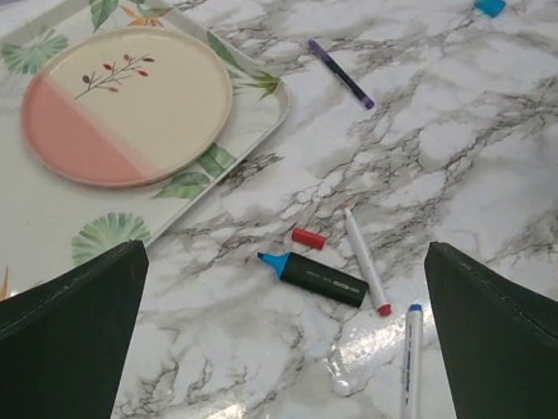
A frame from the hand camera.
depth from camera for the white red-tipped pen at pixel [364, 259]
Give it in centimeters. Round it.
44 centimeters.
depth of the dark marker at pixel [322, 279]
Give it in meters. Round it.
0.43 meters.
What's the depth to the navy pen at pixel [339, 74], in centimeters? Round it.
55 centimeters.
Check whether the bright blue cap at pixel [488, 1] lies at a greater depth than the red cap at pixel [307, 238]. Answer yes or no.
Yes.
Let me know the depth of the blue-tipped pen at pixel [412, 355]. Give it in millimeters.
408 millimeters.
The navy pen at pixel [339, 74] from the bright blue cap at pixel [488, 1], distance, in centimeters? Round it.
23 centimeters.
